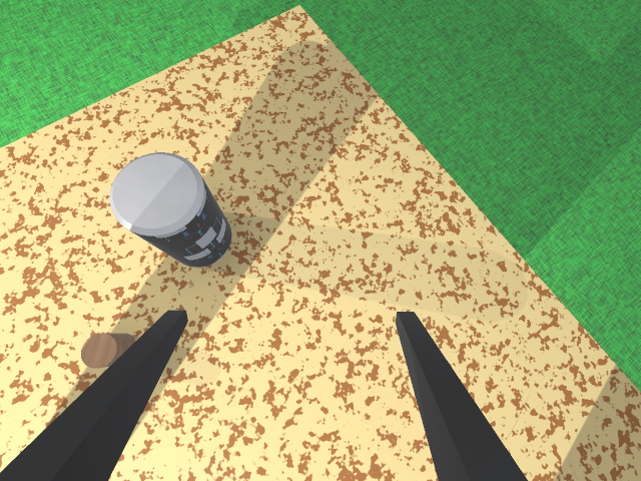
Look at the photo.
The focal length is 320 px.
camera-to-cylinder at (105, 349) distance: 27.8 centimetres
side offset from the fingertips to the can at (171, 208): 9.6 centimetres to the left
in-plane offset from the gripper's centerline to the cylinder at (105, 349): 17.5 centimetres to the left and 12.8 centimetres down
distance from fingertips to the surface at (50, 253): 34.6 centimetres
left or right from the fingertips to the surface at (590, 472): Right
